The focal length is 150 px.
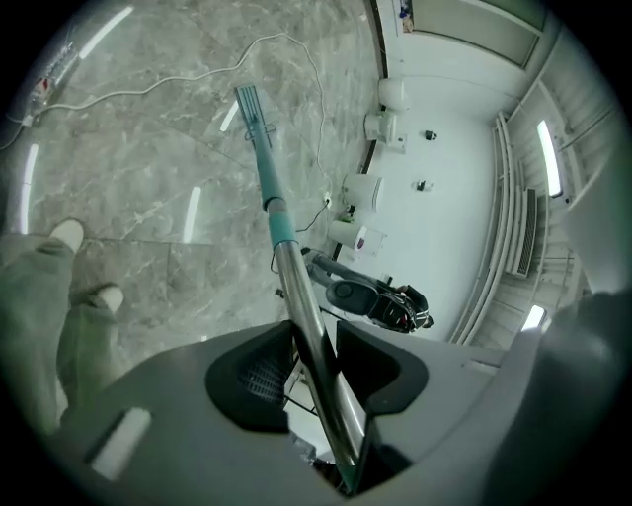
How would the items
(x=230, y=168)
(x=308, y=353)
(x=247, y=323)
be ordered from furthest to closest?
(x=247, y=323) > (x=230, y=168) > (x=308, y=353)

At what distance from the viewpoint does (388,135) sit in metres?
1.774

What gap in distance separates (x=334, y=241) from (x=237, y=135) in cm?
203.8

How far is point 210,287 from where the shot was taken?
673 mm

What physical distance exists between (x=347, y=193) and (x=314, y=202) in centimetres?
79.0

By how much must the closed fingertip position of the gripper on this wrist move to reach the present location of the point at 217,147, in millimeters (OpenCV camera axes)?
(-402, -472, 351)

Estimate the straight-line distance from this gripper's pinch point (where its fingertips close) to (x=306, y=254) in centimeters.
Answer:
148.4

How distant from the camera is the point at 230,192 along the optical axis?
60.2 centimetres

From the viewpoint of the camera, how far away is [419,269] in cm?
215.7

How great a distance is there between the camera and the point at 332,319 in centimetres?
269.4

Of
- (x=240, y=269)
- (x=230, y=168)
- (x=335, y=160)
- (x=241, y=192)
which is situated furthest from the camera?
(x=335, y=160)

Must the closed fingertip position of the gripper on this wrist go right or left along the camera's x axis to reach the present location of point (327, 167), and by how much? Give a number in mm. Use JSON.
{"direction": "right", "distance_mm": 98}

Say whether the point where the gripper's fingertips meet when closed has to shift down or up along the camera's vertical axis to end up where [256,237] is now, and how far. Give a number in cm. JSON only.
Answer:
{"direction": "up", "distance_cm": 14.1}

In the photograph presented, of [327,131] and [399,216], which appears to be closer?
[327,131]

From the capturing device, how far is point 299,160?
941 mm

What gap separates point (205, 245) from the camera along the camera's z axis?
58.5 centimetres

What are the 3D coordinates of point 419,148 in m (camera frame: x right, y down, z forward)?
(1.911, -1.925, 2.118)

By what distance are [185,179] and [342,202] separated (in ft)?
6.348

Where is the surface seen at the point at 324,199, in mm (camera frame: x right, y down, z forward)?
(85, -557, 1514)

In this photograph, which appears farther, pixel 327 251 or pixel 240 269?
pixel 327 251

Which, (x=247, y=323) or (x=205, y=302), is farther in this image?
(x=247, y=323)

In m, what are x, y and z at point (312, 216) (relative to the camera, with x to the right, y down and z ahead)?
(-0.037, -0.341, 1.417)

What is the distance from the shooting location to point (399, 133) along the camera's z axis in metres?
1.902

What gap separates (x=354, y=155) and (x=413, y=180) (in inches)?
47.53

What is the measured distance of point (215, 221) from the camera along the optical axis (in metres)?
0.592

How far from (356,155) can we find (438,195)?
154.5 centimetres

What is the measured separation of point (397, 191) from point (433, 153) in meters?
1.081
